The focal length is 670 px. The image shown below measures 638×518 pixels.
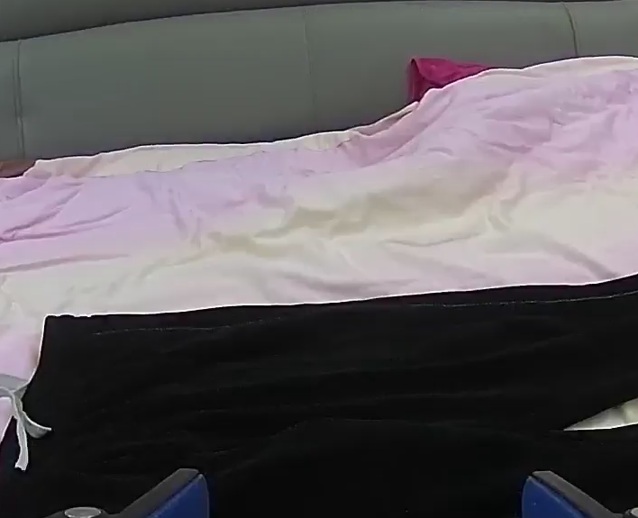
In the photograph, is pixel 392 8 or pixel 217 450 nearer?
pixel 217 450

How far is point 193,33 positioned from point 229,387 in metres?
0.985

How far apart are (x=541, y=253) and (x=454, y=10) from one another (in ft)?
2.647

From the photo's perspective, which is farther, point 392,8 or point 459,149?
point 392,8

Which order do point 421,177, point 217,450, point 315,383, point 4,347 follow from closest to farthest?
1. point 217,450
2. point 315,383
3. point 4,347
4. point 421,177

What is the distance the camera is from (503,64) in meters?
1.420

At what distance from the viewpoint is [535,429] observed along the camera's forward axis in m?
0.538

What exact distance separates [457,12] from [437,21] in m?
0.057

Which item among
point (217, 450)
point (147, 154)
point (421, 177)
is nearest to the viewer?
point (217, 450)

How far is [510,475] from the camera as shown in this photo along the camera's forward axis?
47.7 centimetres

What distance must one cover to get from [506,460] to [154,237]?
61.1cm

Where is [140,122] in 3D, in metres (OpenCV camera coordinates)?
(-0.374, -0.287, 1.341)

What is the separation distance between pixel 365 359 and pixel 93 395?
0.864 ft

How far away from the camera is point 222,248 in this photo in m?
0.882

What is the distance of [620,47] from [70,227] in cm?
130.5

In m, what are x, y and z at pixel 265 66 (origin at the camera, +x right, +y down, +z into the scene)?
(-0.116, -0.409, 1.370)

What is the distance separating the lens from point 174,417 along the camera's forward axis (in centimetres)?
56.2

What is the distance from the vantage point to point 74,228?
0.981 metres

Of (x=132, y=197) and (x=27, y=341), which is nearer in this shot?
(x=27, y=341)

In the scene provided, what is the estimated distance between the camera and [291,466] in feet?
1.576

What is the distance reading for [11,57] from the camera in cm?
130.3

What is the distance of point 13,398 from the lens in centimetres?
58.8

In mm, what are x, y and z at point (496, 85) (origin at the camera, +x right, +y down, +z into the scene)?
(330, -333, 1198)
